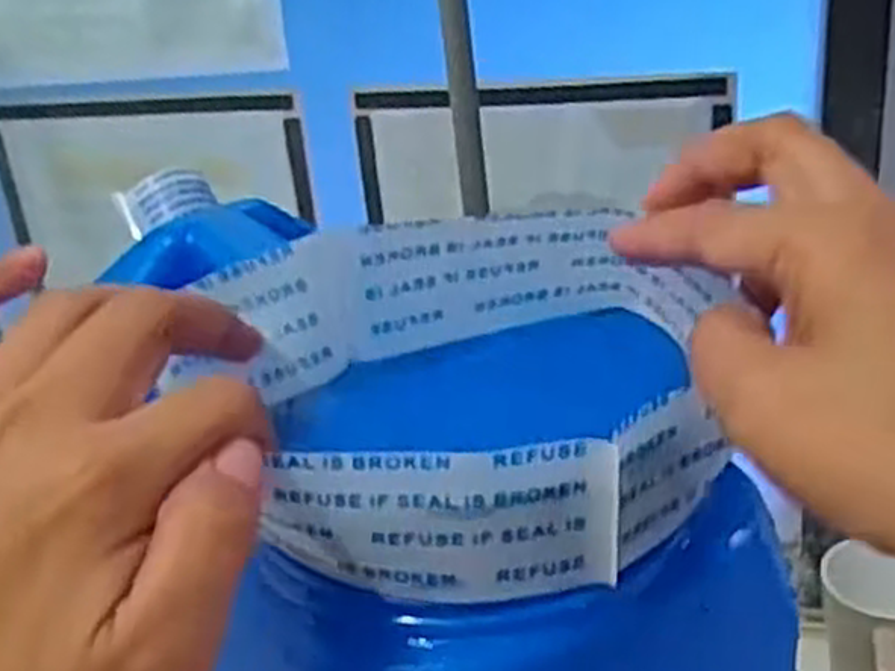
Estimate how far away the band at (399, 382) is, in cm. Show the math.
Endpoints: (162, 390), (694, 390)
True size ≈ 13.5 cm
Size in the image = 694 − 162 = 532 px
Focal length ≈ 1160 px
Depth = focal length × true size ÷ size in the image = 1160 × 13.5 ÷ 532 = 29.4 cm
